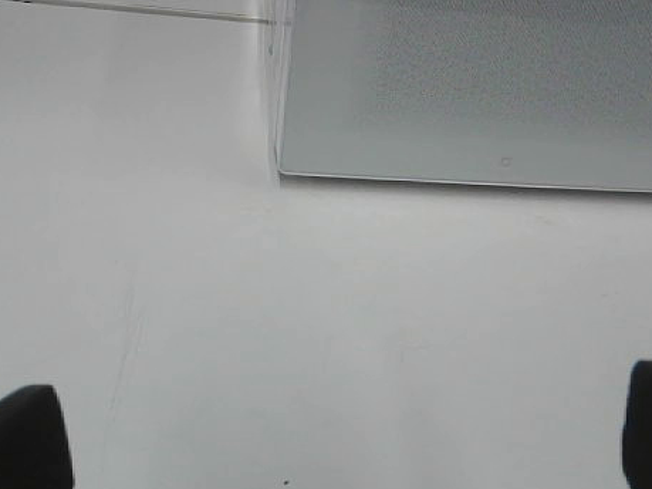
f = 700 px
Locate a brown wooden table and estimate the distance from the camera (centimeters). No brown wooden table in this image.
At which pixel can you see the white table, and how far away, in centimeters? x=327, y=299, 40.0 centimetres
